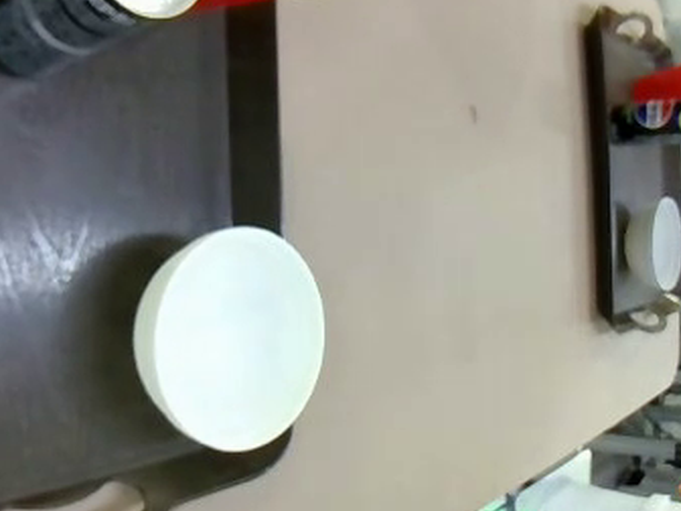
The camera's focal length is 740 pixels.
* **the spot at pixel (333, 428) range from camera:** 49.3cm
* **the spot at pixel (645, 102) camera depth:** 82.0cm
* **farther from viewpoint the spot at pixel (80, 303) vs the spot at pixel (359, 355):** The spot at pixel (359, 355)
* **the spot at pixel (359, 355) ↔ the spot at pixel (80, 303) distance:** 22.2cm
* **range to the spot at pixel (540, 501):** 99.8cm
* **the spot at pixel (23, 67) camera depth:** 31.5cm
* **lens-to-spot at pixel (21, 248) distance:** 32.9cm
